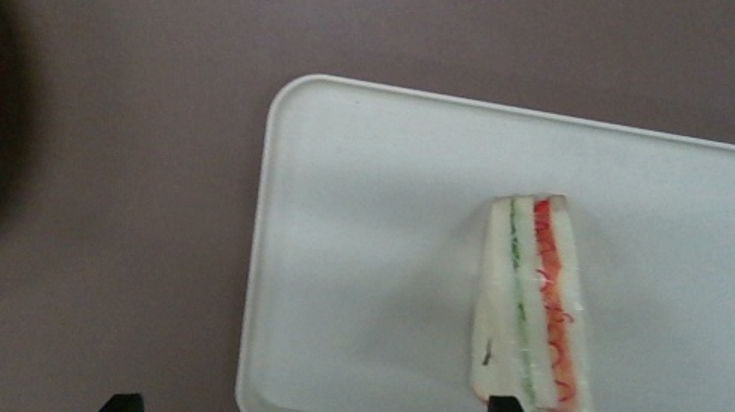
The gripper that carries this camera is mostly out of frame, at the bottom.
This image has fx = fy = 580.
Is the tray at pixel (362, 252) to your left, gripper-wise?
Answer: No.
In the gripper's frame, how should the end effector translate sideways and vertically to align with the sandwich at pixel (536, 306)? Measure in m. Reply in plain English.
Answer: It's 0.114 meters right and 0.030 meters down in the gripper's frame.
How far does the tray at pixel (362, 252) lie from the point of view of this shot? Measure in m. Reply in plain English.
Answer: 0.404 meters from the camera.
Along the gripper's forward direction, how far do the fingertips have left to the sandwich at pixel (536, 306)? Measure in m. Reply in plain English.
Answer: About 0.173 meters.
